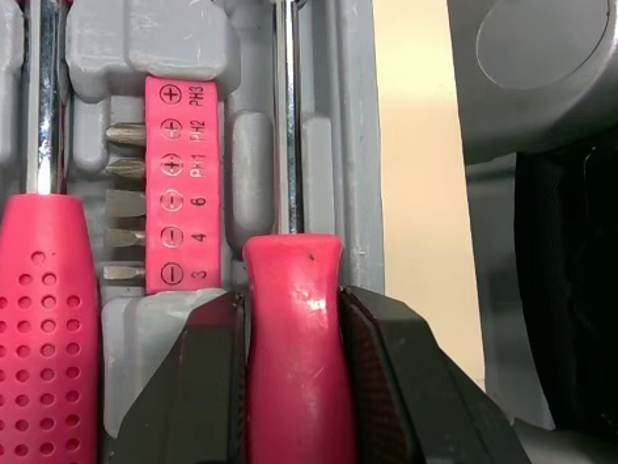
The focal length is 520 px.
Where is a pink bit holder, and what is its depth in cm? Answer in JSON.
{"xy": [170, 177], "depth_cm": 11.4}
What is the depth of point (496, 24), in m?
0.249
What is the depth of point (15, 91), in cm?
11.4
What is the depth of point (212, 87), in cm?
11.9
